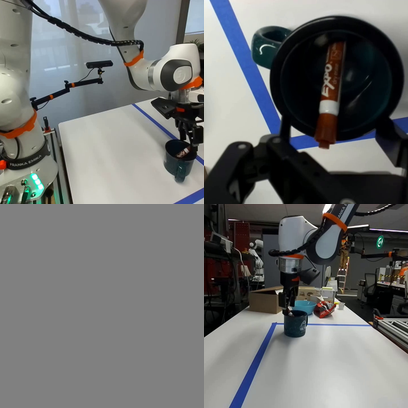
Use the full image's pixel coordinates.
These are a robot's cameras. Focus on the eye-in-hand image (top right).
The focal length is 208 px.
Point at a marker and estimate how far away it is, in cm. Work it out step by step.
Position in the image: (329, 82)
Edge pixels: (320, 93), (340, 95)
Apparent size = sqrt((340 - 320)^2 + (95 - 93)^2) = 20 px
Actual size: about 1.7 cm
Depth = focal length * actual size / apparent size = 208 * 1.7 / 20 = 17.7 cm
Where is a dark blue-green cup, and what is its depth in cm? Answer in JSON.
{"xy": [397, 76], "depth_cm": 14.8}
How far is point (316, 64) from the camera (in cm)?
22.9
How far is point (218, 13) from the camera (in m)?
0.25
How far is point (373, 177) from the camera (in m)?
0.09
